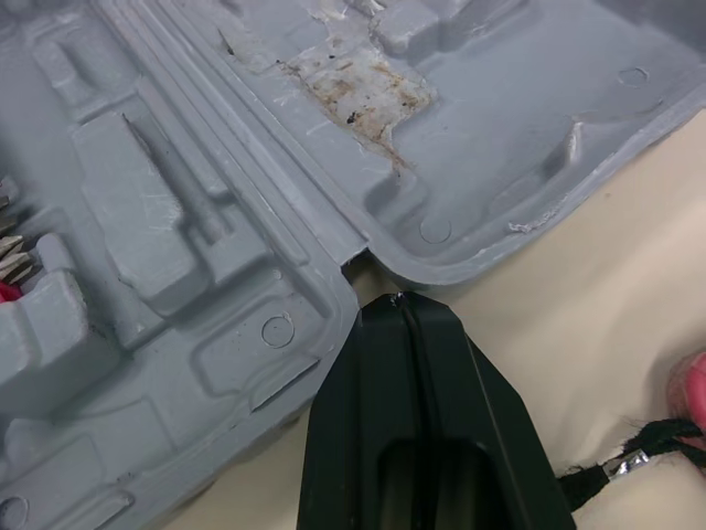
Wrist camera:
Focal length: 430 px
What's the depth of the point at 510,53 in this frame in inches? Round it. 5 inches
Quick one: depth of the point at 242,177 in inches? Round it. 4 inches
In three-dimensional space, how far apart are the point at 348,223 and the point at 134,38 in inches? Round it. 4 inches
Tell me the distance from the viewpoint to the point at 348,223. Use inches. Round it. 4 inches
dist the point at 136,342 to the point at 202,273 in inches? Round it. 1 inch
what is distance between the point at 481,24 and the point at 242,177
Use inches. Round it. 4 inches
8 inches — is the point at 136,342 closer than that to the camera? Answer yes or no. yes
